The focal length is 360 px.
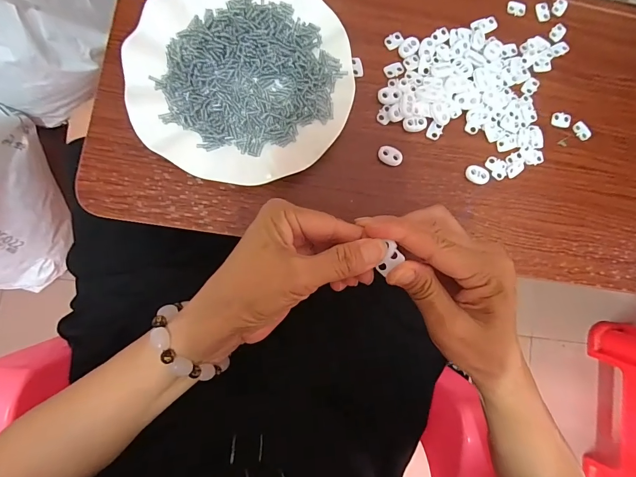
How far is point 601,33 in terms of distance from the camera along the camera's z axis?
360mm

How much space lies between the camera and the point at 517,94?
1.130ft

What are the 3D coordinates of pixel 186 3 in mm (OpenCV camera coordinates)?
(-113, -204, 312)

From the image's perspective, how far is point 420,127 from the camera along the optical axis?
33.4 centimetres

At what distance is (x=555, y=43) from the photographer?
0.353m

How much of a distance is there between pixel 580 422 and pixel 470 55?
0.945m

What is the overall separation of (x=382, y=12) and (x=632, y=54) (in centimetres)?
26.4

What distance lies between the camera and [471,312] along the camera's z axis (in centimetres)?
22.7

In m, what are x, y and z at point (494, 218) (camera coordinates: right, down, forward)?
(0.167, -0.020, 0.336)

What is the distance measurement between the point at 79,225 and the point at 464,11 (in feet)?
1.529

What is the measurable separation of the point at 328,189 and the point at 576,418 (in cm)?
94.5

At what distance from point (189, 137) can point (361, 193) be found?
0.156m

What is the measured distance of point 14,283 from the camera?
0.721 metres

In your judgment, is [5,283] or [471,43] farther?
[5,283]

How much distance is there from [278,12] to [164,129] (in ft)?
0.471

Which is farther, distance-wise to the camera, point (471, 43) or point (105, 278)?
point (105, 278)

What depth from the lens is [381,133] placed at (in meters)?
0.333

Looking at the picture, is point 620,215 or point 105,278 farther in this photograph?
point 105,278

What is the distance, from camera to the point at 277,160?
31.1cm

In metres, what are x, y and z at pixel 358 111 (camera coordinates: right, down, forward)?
(0.038, -0.119, 0.334)

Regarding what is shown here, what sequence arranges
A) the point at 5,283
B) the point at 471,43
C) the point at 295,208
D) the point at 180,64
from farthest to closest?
the point at 5,283 > the point at 471,43 > the point at 180,64 > the point at 295,208

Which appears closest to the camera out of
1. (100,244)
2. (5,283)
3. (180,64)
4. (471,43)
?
(180,64)

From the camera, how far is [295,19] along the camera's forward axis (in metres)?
0.317
